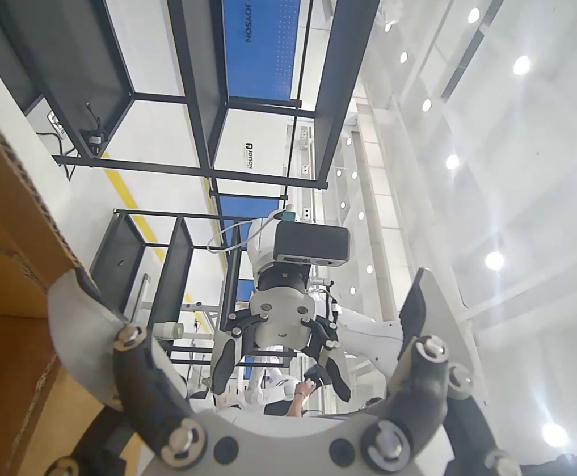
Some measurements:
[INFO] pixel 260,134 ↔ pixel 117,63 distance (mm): 2527
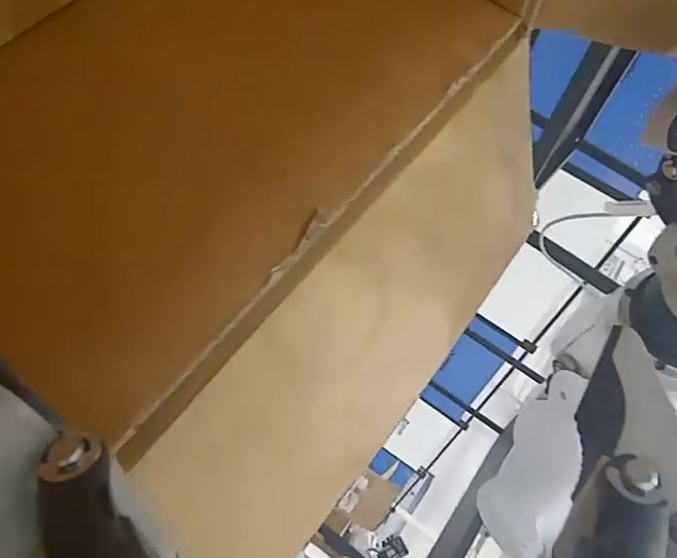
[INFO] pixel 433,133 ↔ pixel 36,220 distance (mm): 148
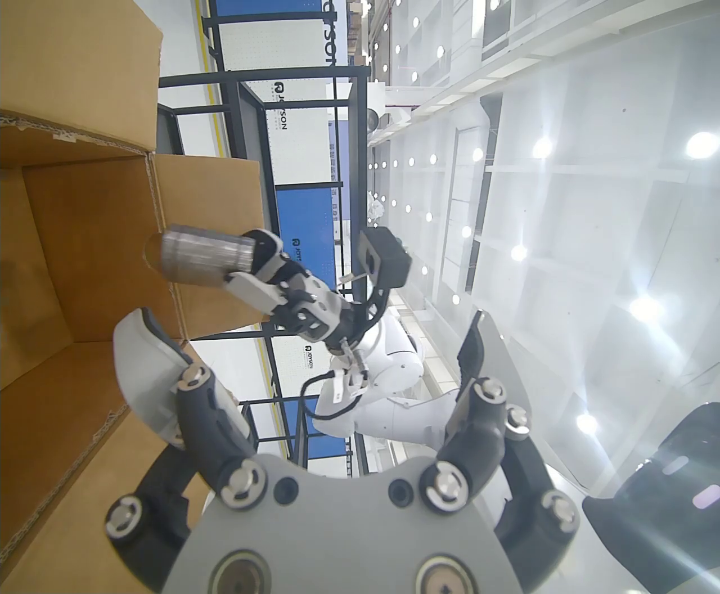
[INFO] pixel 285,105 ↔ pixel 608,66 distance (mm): 4236
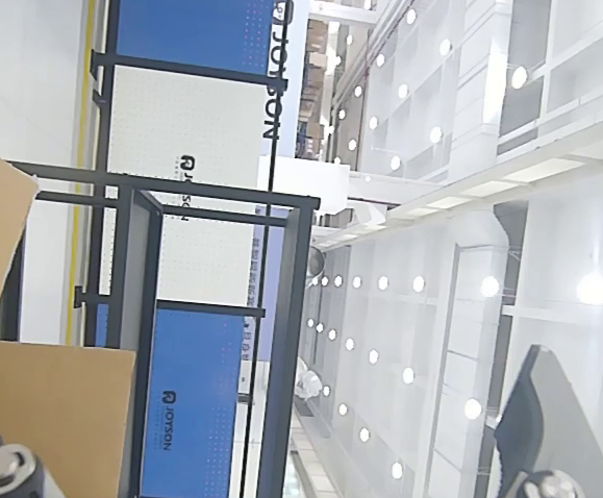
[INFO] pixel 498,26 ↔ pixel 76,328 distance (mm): 4566
